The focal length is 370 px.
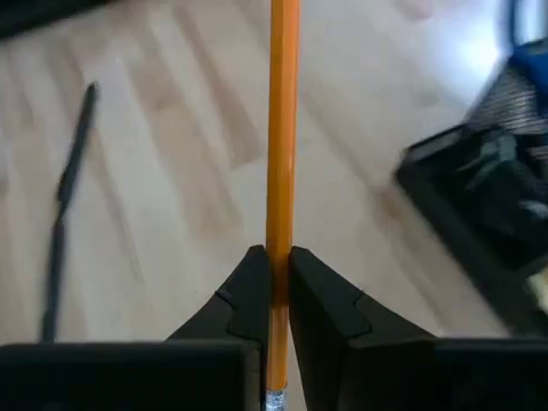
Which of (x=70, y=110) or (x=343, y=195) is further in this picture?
(x=70, y=110)

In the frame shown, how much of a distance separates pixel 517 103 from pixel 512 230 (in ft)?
0.265

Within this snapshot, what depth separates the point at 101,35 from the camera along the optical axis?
0.396 m

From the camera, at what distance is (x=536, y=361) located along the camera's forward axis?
0.121 ft

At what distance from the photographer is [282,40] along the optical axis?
0.093 m

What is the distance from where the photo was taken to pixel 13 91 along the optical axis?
0.362 meters

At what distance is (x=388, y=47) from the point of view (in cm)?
36.9

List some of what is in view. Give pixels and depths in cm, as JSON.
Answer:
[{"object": "pencil", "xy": [282, 137], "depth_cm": 9.7}]

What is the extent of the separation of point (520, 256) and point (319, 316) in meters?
0.226

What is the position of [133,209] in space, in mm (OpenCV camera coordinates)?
(-116, 3, 297)

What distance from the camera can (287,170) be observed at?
0.321 ft

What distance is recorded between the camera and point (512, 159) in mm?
248

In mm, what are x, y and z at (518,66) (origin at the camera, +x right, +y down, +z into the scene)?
(141, -80, 221)

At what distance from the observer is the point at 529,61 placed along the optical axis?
215mm

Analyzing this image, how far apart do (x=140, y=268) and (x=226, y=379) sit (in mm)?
261

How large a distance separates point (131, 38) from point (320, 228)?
29.6 centimetres

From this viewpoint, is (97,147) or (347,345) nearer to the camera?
(347,345)

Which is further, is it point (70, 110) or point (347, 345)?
point (70, 110)
